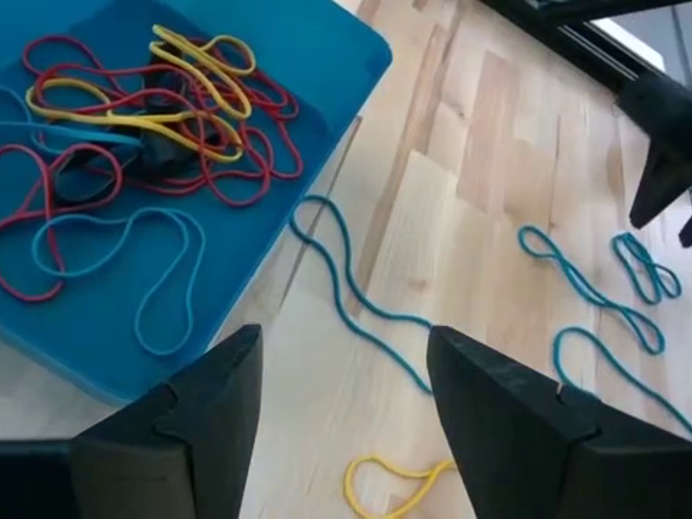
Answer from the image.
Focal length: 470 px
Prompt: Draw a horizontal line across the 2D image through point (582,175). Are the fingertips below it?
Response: Yep

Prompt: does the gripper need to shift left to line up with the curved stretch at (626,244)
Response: Nope

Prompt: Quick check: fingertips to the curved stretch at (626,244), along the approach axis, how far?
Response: ~30 centimetres

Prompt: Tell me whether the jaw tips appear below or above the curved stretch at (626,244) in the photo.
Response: Below

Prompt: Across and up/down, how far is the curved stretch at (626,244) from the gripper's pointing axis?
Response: 27 centimetres to the right / 7 centimetres down

